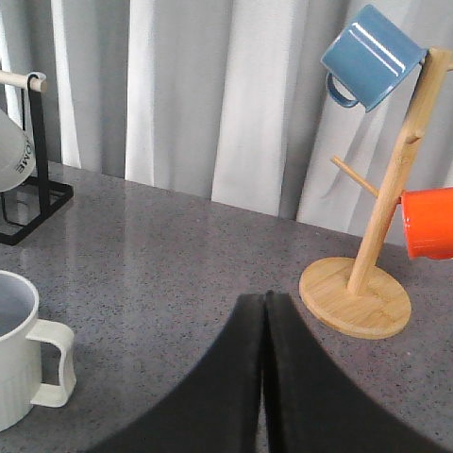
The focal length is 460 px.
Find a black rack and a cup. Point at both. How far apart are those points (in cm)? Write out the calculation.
Black rack: at (51, 193), depth: about 62.6 cm
Cup: at (372, 56), depth: about 39.8 cm
Difference in the image plane: about 39.1 cm
Depth difference = 62.6 - 39.8 = 22.8 cm
Distance = sqrt(difference in the image plane^2 + depth difference^2) = sqrt(39.1^2 + 22.8^2) = 45.3 cm
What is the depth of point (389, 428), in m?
0.061
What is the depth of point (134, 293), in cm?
50.3
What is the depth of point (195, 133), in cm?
69.6
